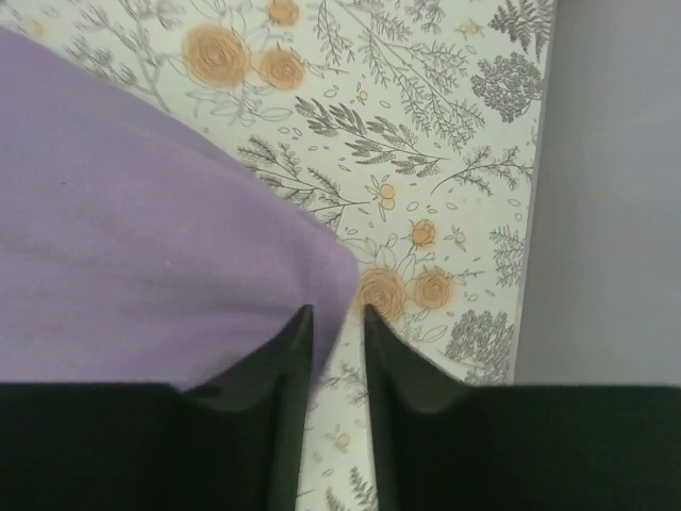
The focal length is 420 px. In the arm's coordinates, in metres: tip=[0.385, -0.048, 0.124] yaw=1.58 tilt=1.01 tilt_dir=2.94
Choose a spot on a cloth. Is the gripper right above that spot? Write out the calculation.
Cloth: pixel (154, 263)
Where the gripper would land: (281, 310)
Gap right in the picture: about -0.071 m
Gap up in the picture: about 0.025 m
Picture right, in the arm's axes = (cos(yaw), sin(yaw)) = (cos(1.58), sin(1.58)) = (-0.009, 1.000)
Picture up, in the arm's axes = (-sin(yaw), cos(yaw)) = (-1.000, -0.009)
Move = gap right * picture right + gap up * picture up = -0.071 * (-0.009, 1.000) + 0.025 * (-1.000, -0.009) = (-0.024, -0.071) m
Target = tip + move = (0.385, -0.048) + (-0.024, -0.071) = (0.361, -0.119) m
Length of the move = sqrt((-0.024)^2 + (-0.071)^2) = 0.075 m
Lined up (within 0.02 m)? 0.075 >= 0.02, so no
